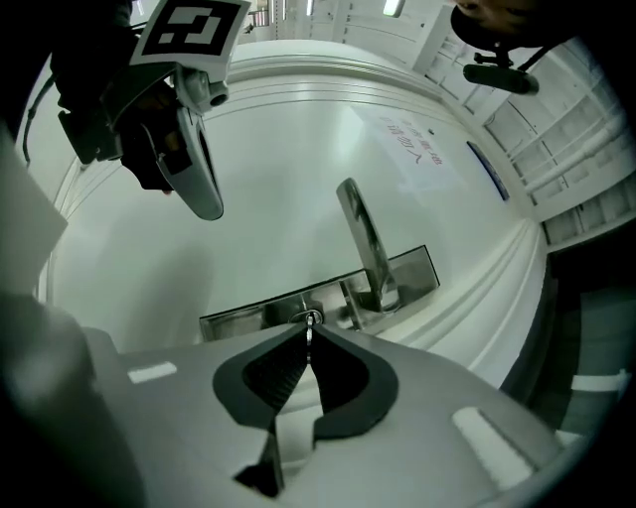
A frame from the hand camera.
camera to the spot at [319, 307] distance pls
0.160 meters

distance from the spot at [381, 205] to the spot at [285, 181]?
0.154 meters

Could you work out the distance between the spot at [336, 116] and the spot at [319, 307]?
0.391 meters

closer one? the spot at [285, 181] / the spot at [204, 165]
the spot at [204, 165]

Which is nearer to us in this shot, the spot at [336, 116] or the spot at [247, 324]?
the spot at [247, 324]

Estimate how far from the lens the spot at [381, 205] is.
0.220 meters

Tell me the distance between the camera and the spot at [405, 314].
0.170 meters

